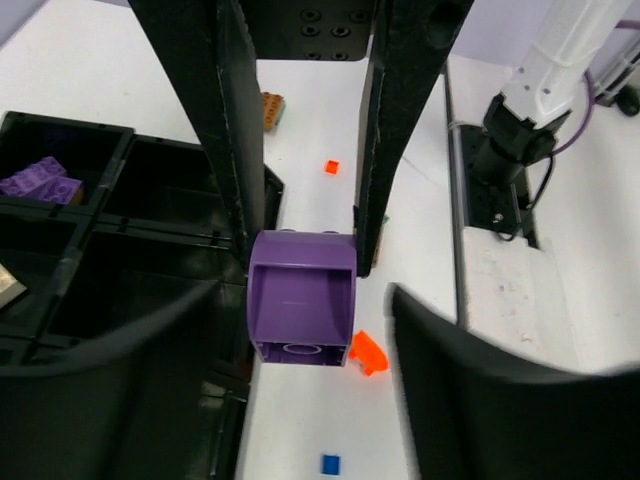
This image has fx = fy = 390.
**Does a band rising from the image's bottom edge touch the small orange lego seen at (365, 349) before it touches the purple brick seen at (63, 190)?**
Yes

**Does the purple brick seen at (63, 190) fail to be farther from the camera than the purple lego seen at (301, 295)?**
No

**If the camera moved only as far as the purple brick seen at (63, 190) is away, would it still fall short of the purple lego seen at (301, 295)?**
No

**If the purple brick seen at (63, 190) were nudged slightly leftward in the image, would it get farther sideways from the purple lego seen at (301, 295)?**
Yes

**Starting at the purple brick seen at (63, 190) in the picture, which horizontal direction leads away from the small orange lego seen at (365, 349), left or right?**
Left

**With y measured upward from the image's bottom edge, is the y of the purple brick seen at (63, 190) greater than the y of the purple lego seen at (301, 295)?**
Yes

